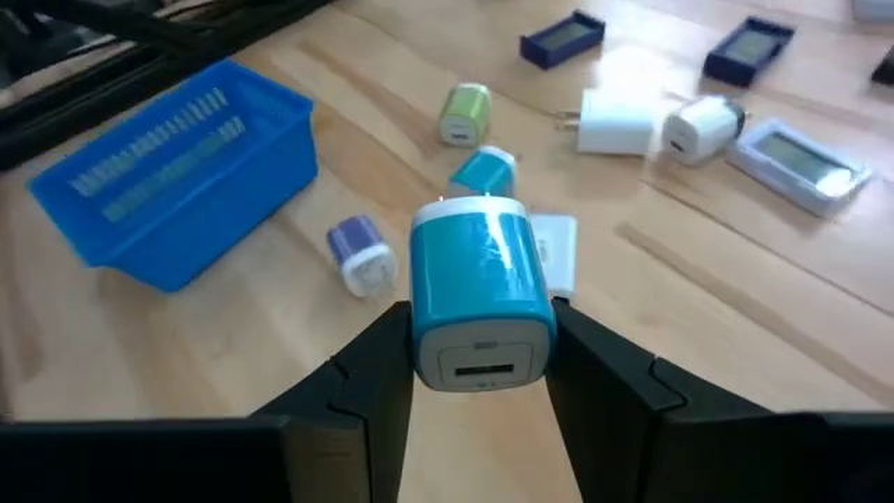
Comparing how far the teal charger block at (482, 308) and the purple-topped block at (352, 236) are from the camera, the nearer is the teal charger block.
